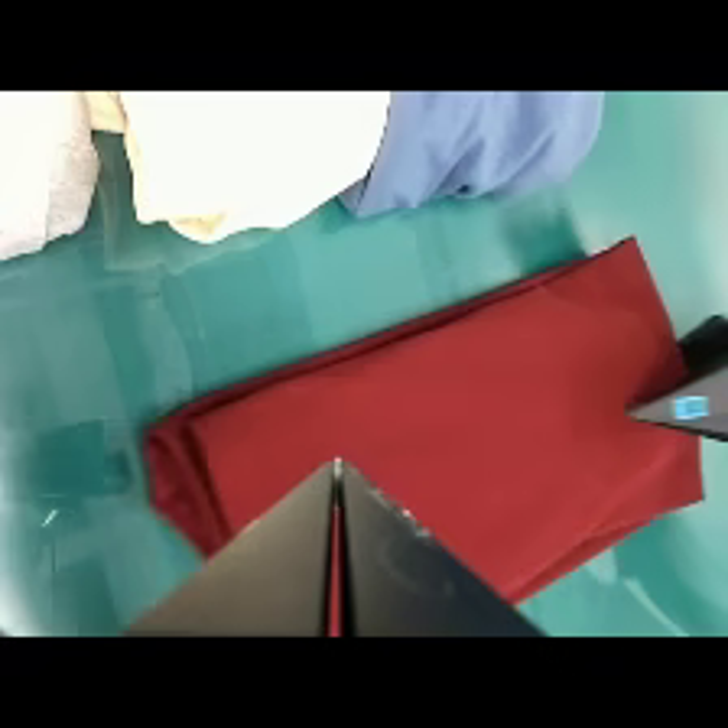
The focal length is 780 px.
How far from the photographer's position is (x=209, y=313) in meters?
0.443

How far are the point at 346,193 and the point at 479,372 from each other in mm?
136

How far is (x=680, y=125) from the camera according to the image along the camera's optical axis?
0.594m

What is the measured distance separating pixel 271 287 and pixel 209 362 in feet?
0.191

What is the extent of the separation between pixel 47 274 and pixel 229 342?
103 millimetres

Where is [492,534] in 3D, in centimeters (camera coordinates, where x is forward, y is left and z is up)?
(47.3, -9.3, -9.6)

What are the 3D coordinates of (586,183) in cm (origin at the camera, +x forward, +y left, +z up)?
(55.9, -17.7, 13.8)

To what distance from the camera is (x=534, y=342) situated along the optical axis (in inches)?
19.74

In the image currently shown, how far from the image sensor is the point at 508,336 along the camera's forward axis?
19.49 inches

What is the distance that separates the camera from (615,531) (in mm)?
522

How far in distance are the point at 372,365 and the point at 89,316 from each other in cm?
16.1

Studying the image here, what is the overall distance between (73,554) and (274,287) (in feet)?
0.603

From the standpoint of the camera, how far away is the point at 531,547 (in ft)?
1.584

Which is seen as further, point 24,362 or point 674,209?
point 674,209

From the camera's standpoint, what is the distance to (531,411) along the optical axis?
493mm

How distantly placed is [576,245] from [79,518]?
0.372 m

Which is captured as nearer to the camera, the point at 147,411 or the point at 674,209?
the point at 147,411

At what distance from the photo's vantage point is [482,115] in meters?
0.445

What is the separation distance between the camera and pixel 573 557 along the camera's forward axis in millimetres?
504

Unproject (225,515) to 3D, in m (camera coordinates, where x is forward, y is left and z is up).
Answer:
(0.420, 0.061, -0.075)
